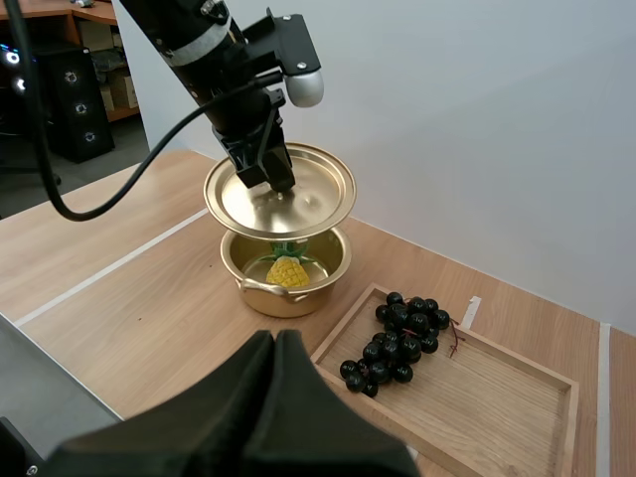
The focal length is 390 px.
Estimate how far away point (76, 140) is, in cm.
207.9
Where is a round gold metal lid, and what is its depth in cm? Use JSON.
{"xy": [259, 213], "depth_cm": 41.4}
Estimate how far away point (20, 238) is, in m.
0.571
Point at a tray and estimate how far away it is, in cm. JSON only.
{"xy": [482, 411], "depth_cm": 40.3}
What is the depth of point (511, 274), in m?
0.570
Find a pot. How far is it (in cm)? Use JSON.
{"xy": [330, 247], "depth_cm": 52.9}
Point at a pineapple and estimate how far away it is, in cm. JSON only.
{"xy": [288, 273], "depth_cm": 47.2}
